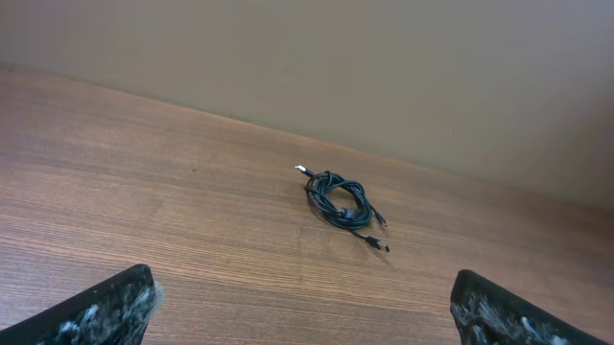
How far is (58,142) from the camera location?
38.6 cm

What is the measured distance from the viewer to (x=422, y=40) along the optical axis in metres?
0.558

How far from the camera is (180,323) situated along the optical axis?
0.245m

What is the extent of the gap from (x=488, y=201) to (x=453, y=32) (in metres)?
0.339

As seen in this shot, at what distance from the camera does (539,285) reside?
17.16 inches

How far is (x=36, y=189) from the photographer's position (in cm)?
31.4

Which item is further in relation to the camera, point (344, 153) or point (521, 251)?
point (344, 153)

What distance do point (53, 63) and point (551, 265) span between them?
0.893 m

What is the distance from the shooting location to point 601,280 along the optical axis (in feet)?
1.626

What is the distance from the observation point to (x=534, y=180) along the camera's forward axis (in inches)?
29.48

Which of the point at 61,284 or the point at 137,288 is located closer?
the point at 137,288

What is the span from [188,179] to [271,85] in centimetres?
26.4

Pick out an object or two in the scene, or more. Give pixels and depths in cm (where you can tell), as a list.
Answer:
- cables (340, 202)
- plain wall (385, 66): 57.9 cm

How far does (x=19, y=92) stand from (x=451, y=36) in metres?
0.705

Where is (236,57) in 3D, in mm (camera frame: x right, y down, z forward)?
(-126, -205, 551)

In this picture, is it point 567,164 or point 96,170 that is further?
point 567,164

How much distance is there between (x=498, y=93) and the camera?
2.045ft

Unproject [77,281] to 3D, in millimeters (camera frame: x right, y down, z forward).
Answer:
(-186, 87, 248)
